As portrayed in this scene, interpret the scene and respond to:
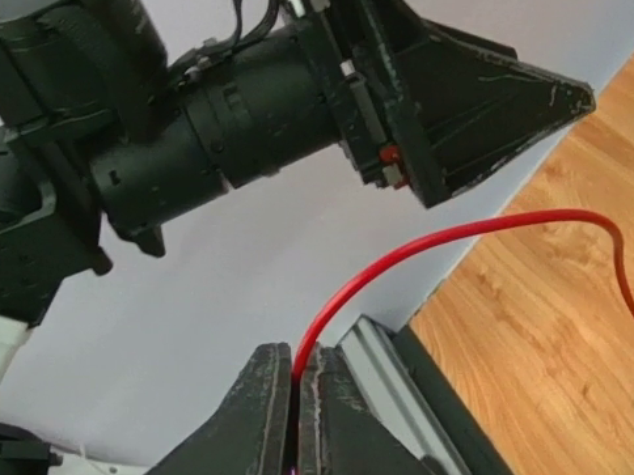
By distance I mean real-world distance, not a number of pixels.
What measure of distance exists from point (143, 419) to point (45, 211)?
1.964ft

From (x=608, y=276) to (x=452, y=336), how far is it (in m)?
0.167

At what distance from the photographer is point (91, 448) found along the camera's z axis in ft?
2.965

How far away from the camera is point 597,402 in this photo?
0.647 meters

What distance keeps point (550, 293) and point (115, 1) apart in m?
0.517

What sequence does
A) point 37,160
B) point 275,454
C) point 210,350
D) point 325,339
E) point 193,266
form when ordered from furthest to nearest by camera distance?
point 325,339 > point 210,350 > point 193,266 > point 37,160 > point 275,454

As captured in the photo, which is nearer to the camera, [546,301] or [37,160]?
[37,160]

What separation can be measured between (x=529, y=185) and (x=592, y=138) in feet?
0.237

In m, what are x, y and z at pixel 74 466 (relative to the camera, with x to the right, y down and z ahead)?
(-0.163, 0.154, 0.559)

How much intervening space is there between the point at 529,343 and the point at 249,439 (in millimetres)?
661

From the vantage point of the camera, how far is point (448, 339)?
80.7cm

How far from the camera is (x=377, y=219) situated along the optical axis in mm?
862

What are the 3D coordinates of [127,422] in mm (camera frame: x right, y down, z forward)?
(-205, 201, 905)

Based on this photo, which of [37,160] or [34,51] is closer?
[34,51]

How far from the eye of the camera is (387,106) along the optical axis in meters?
0.328

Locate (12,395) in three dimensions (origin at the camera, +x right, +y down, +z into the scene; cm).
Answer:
(-31.0, 16.2, 84.7)

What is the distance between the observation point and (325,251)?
2.851ft

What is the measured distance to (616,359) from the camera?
0.652 meters

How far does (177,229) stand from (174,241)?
0.044ft

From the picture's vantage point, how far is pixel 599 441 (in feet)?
2.063

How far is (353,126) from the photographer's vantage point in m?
0.356

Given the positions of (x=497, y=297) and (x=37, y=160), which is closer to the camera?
(x=37, y=160)

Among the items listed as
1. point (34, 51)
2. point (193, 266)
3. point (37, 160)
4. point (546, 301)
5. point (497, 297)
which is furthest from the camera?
point (193, 266)
